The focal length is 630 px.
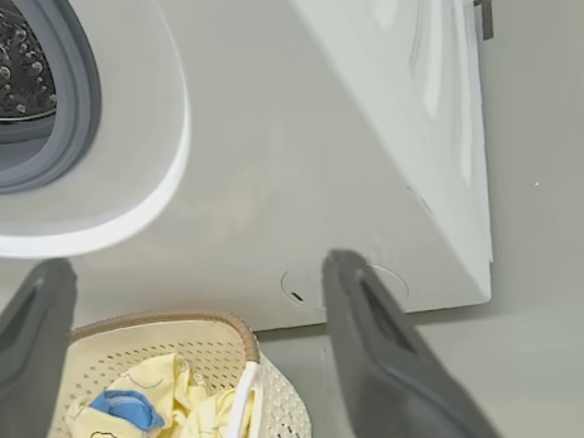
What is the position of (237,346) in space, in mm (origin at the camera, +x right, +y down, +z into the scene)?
(-50, 116, 576)

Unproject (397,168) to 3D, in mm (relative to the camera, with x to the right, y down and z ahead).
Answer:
(68, -33, 427)

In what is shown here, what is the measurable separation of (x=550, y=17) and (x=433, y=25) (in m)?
0.24

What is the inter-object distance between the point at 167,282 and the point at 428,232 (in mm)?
253

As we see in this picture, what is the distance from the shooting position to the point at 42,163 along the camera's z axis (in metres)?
0.50

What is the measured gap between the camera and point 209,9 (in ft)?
1.09

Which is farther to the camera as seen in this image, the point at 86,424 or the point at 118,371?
the point at 118,371

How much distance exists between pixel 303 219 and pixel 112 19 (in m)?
0.20

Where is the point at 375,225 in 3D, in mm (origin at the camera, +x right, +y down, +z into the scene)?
(61, 5, 482)

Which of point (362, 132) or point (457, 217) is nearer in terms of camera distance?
point (362, 132)

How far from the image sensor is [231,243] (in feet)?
1.72

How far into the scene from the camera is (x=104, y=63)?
398 mm

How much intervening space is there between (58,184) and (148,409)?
23.0 cm

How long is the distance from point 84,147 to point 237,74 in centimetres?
16.9

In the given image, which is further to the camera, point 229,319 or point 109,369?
point 109,369

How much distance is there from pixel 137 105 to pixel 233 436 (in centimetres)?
24.5

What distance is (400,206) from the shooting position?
1.505ft

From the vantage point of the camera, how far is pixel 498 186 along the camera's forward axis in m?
0.66

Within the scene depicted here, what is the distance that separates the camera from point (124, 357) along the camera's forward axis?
637 millimetres

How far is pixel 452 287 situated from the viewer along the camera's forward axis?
21.32 inches

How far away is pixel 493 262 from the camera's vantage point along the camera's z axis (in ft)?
2.01

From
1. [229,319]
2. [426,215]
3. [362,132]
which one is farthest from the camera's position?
[229,319]

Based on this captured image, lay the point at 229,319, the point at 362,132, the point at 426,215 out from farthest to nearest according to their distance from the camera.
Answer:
the point at 229,319 → the point at 426,215 → the point at 362,132
